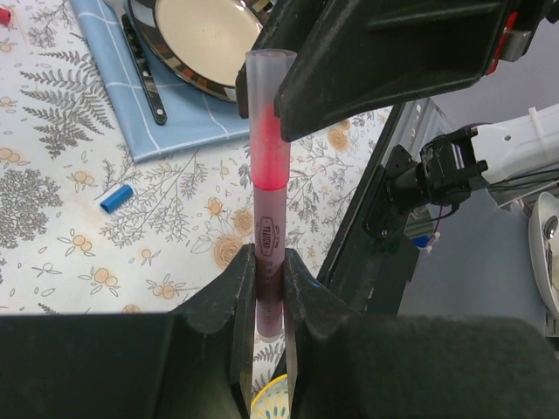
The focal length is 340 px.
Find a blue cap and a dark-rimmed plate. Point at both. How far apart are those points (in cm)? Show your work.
Blue cap: at (111, 204), depth: about 31.6 cm
Dark-rimmed plate: at (201, 38), depth: about 42.7 cm
Gap across the image: about 21.9 cm
Depth gap = 42.7 - 31.6 = 11.1 cm
Straight-line distance = sqrt(gap across the image^2 + depth gap^2) = sqrt(21.9^2 + 11.1^2) = 24.6 cm
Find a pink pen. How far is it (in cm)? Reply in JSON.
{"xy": [268, 65], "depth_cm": 8.8}
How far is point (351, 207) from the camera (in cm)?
49.2
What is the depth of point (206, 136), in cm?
38.3
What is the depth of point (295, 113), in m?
0.089
